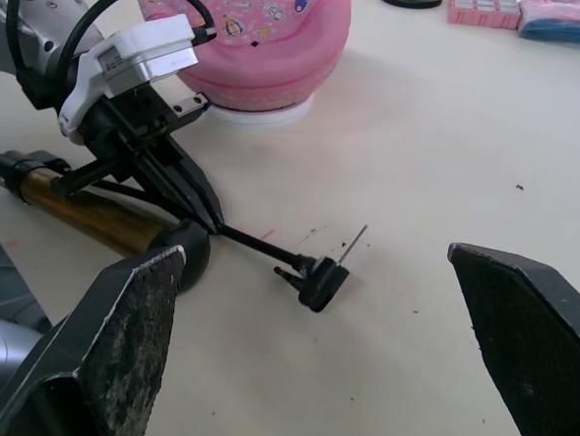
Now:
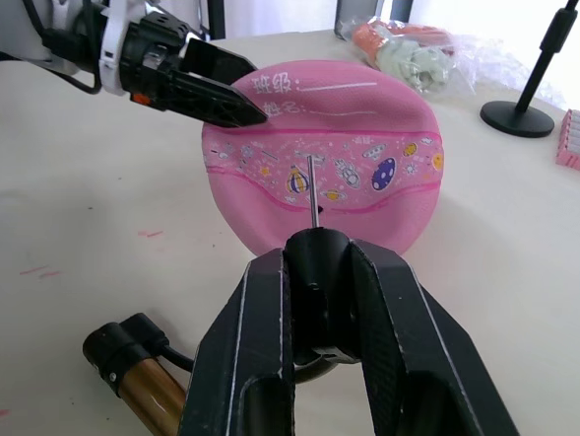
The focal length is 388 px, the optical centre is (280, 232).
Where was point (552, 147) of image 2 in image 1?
[444, 12]
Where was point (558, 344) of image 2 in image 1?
[467, 129]
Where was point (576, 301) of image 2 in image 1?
[476, 103]
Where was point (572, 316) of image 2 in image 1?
[475, 112]
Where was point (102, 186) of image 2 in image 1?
hidden
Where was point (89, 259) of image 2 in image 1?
[52, 146]
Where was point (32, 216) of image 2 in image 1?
out of view
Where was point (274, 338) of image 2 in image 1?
on the gripper
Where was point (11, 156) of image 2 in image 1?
out of view
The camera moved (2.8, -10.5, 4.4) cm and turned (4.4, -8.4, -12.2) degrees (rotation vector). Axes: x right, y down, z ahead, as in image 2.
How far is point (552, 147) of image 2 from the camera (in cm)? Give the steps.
Match in image 1: (444, 12)
Lens distortion: too large to triangulate
Estimated depth ≈ 49.5 cm
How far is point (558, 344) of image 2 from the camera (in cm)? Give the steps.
Match in image 1: (467, 129)
Lens distortion: too large to triangulate
Estimated depth ≈ 27.4 cm
